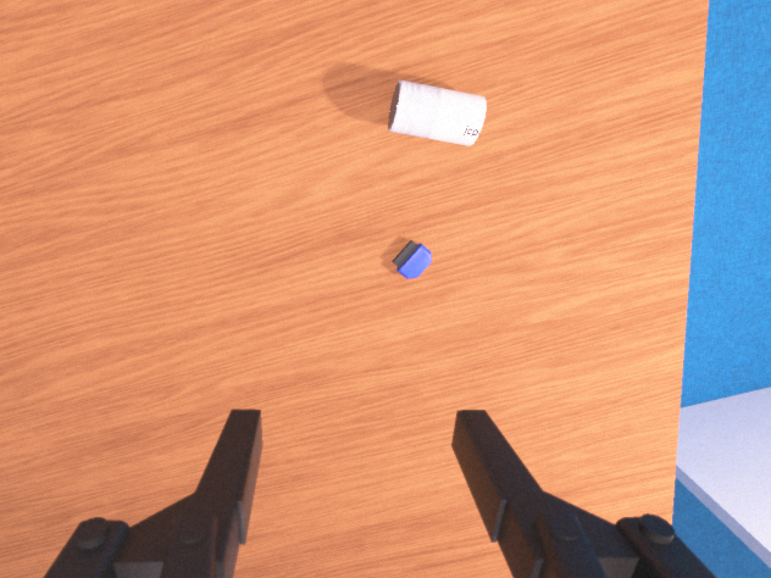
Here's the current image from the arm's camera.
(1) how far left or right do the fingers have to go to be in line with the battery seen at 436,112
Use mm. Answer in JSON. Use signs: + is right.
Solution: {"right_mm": 71}
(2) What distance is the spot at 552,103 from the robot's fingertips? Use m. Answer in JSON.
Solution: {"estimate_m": 0.334}
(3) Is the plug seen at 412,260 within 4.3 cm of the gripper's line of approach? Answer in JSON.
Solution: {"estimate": false}
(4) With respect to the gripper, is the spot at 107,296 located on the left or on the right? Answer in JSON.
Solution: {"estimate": "left"}
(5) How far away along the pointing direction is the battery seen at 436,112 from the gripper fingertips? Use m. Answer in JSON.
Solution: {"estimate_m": 0.244}
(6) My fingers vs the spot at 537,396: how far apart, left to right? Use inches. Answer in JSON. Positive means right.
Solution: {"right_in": 8.1}
